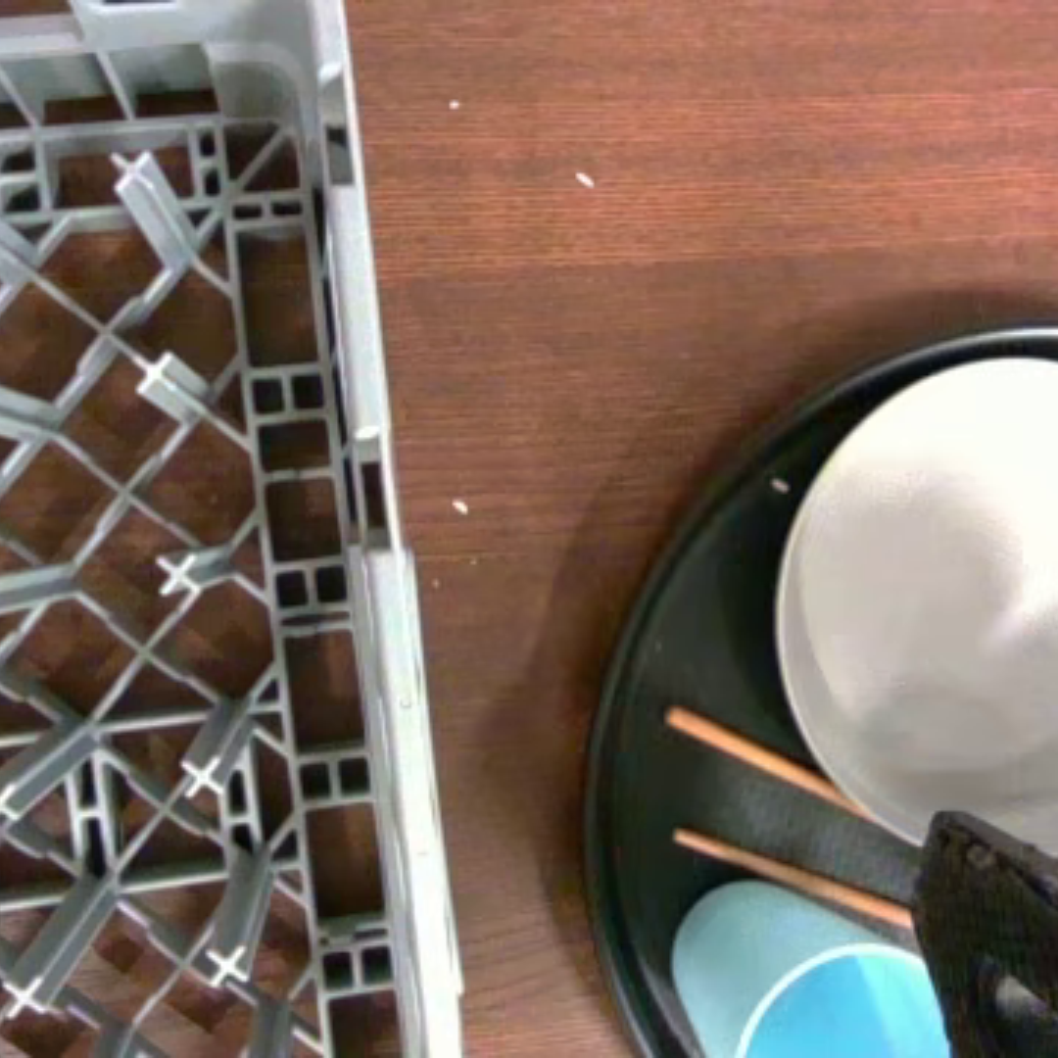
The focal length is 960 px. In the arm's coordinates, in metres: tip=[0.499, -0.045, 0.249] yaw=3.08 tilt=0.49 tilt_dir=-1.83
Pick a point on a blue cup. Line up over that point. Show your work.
Blue cup: at (841, 985)
Spot straight below the gripper: (395, 673)
Error right in the image ≈ 0.150 m
Error up in the image ≈ -0.109 m
Image right, in the arm's axes = (cos(yaw), sin(yaw)) = (cos(3.08), sin(3.08)) = (-0.998, 0.062)
Image up, in the arm's axes = (-sin(yaw), cos(yaw)) = (-0.062, -0.998)
Move = error right × image right + error up × image up = 0.150 × (-0.998, 0.062) + (-0.109) × (-0.062, -0.998) = (-0.143, 0.118) m
Target = tip + move = (0.499, -0.045) + (-0.143, 0.118) = (0.356, 0.073) m
Distance to move = √((-0.143)² + 0.118²) = 0.185 m
Lined up to begin with (within 0.02 m)? 0.185 ≥ 0.02, so no
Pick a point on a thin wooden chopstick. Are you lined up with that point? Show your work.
Thin wooden chopstick: at (841, 894)
Spot straight below the gripper: (395, 673)
Error right in the image ≈ 0.174 m
Error up in the image ≈ -0.096 m
Image right, in the arm's axes = (cos(yaw), sin(yaw)) = (cos(3.08), sin(3.08)) = (-0.998, 0.062)
Image up, in the arm's axes = (-sin(yaw), cos(yaw)) = (-0.062, -0.998)
Move = error right × image right + error up × image up = 0.174 × (-0.998, 0.062) + (-0.096) × (-0.062, -0.998) = (-0.168, 0.107) m
Target = tip + move = (0.499, -0.045) + (-0.168, 0.107) = (0.331, 0.062) m
Distance to move = √((-0.168)² + 0.107²) = 0.199 m
Lined up (within 0.02 m)? 0.199 ≥ 0.02, so no
